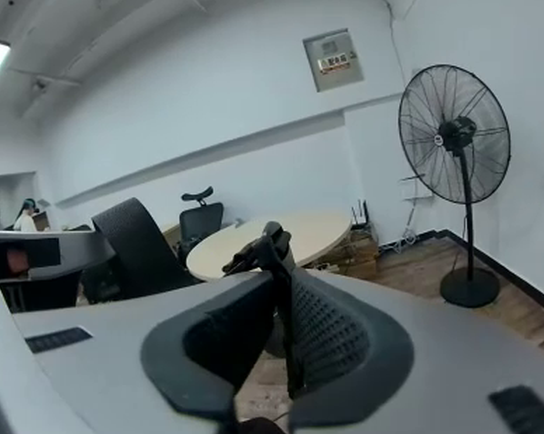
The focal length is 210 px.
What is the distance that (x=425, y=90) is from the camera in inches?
35.41

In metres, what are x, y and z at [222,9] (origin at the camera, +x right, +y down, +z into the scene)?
(-0.590, -2.215, 1.579)

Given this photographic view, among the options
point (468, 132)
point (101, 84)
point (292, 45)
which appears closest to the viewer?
point (468, 132)

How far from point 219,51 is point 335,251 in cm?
238.1

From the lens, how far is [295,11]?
4.878ft

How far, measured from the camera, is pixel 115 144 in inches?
91.63

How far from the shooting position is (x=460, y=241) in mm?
1654

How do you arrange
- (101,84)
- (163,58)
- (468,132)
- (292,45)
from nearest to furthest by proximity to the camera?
1. (468,132)
2. (292,45)
3. (163,58)
4. (101,84)

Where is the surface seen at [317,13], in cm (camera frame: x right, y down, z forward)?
(44.9, -199.3, 145.4)

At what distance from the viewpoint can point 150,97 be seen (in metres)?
2.042

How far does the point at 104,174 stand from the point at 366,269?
133.47 inches

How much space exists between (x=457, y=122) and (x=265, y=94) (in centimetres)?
165.1

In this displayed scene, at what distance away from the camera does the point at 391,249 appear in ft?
6.880

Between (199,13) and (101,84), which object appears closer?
(199,13)

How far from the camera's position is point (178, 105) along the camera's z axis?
6.633 feet

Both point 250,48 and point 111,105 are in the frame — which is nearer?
point 250,48

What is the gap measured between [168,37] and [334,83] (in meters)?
2.016

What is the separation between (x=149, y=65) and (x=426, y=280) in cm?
362.0

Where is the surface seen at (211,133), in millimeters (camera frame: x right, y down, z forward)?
(-656, -857, 2068)

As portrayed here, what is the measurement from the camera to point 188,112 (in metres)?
2.030

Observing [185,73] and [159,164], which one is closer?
[185,73]

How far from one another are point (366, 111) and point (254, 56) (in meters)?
1.263

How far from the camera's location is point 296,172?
6.910ft
